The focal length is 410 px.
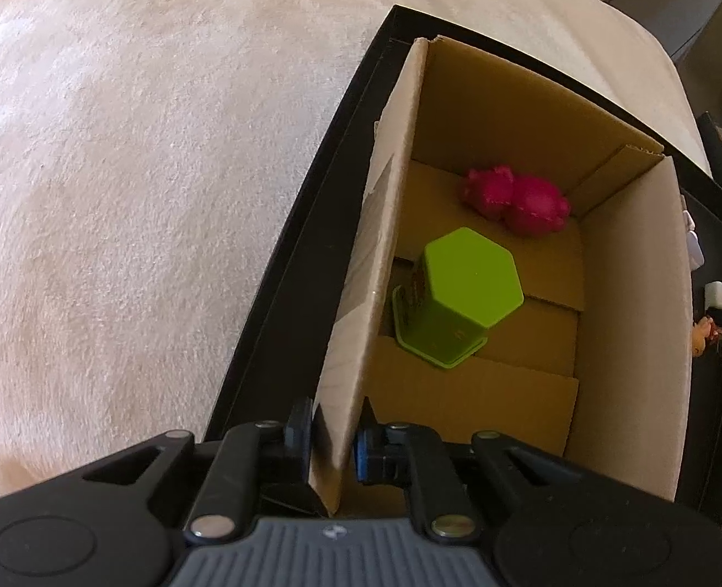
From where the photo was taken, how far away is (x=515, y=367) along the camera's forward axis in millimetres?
211

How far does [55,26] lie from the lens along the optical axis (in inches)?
9.71

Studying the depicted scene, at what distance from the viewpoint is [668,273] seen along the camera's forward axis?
0.15 m

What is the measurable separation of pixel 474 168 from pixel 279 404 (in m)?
0.17

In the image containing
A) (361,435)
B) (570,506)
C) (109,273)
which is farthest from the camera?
(109,273)

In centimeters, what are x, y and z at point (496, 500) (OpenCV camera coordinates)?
(2.8, 4.1, 7.2)

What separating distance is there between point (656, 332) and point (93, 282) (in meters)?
0.30

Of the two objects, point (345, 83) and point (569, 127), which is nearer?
point (569, 127)

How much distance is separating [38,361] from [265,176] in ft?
0.57

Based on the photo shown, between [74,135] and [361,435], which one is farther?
[74,135]

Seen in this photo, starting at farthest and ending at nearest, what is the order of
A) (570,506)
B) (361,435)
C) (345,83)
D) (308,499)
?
(345,83) → (308,499) → (361,435) → (570,506)

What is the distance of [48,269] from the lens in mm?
193

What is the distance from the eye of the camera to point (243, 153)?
0.779ft

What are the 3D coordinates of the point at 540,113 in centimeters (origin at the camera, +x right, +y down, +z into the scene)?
(9.2, -9.2, 18.1)

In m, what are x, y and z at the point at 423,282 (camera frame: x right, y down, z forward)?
(0.027, -0.005, 0.173)

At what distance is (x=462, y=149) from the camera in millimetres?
218

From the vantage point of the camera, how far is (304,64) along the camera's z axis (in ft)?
0.88

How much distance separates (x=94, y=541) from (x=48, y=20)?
461 millimetres

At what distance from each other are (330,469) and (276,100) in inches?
9.27

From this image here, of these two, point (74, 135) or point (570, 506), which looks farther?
point (74, 135)

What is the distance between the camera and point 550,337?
22.3cm

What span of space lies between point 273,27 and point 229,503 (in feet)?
1.09

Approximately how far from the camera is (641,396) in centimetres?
16.1
